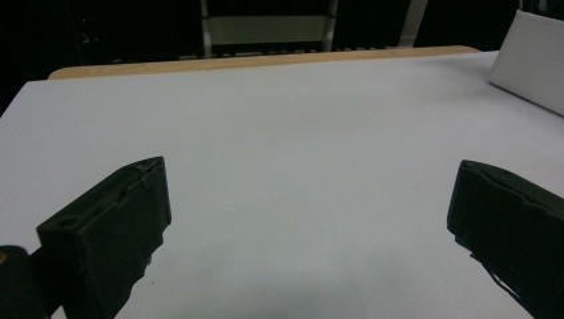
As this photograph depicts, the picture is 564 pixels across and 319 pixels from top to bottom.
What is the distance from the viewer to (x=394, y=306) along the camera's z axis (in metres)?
0.153

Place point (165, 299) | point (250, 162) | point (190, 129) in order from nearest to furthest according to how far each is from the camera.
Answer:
point (165, 299) → point (250, 162) → point (190, 129)

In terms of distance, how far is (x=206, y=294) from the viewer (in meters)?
0.151

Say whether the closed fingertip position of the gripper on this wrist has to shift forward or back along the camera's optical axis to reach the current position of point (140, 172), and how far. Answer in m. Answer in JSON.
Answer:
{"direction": "back", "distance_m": 0.038}

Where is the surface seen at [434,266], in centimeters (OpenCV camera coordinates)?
(9.2, 6.5, 17.4)

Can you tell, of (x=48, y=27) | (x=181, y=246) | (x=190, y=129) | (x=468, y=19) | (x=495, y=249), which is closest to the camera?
(x=495, y=249)

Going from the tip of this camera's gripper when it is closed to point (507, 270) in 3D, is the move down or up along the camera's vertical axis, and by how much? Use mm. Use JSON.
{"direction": "down", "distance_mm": 20}

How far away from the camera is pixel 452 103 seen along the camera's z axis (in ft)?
1.177

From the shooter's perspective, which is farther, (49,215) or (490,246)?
(49,215)

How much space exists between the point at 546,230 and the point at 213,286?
14.2cm

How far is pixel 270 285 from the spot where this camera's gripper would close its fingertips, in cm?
7.7

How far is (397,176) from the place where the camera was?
239mm

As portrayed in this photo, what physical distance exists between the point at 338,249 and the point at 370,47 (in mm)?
2604

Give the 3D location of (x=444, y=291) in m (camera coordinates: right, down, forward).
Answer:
(0.092, 0.074, 0.161)

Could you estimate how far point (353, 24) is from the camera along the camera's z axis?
2296 millimetres

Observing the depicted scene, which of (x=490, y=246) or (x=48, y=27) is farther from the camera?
(x=48, y=27)

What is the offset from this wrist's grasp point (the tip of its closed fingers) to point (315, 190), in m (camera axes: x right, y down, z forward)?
(0.016, 0.016, 0.105)

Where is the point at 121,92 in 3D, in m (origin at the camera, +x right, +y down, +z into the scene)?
(-0.179, -0.076, 0.321)

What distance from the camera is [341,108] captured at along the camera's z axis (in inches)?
12.88

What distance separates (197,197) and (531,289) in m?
0.182

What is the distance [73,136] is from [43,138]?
23 millimetres

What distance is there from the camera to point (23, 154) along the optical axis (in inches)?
8.98

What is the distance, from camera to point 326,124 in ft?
0.974

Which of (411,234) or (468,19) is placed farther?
(468,19)

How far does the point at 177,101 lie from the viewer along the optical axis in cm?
31.2

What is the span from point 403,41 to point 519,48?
2419 millimetres

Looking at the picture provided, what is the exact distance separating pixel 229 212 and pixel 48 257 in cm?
14.3
